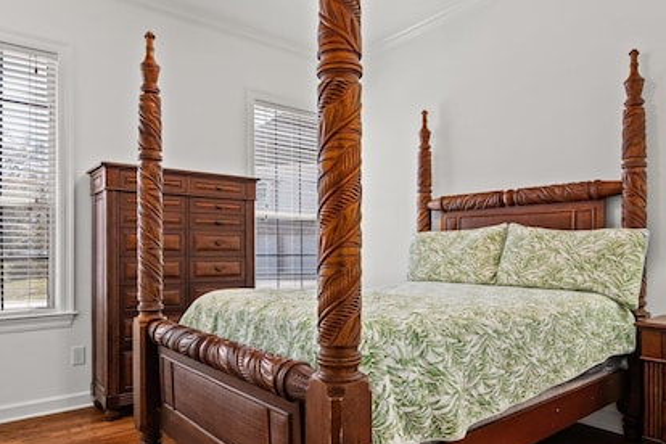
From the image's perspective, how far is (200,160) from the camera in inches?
154

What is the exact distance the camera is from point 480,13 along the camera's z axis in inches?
146

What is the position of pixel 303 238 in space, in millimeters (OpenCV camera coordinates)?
(-269, 163, 4484)

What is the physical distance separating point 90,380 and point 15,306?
66 cm

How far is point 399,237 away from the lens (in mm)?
4216

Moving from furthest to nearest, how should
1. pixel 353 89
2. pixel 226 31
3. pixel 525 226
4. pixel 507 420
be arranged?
pixel 226 31
pixel 525 226
pixel 507 420
pixel 353 89

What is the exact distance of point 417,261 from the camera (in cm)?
345

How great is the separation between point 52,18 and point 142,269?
1.95m

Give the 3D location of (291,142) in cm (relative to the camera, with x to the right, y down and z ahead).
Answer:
(-37, -69, 450)

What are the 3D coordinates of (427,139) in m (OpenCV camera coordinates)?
(0.72, -0.62, 3.88)

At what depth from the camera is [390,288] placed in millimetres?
2832

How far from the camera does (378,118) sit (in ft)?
14.9

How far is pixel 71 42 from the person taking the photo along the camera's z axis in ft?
11.0

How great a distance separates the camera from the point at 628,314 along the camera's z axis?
2.50 meters

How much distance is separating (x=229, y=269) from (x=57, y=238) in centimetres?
111

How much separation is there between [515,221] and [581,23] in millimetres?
1250

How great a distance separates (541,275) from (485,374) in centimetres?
123

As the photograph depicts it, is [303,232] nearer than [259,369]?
No

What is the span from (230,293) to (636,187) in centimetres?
222

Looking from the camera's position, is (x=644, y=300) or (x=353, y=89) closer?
(x=353, y=89)

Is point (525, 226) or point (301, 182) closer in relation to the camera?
point (525, 226)

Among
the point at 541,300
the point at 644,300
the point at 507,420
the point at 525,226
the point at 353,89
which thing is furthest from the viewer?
the point at 525,226

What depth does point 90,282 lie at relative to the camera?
327 cm
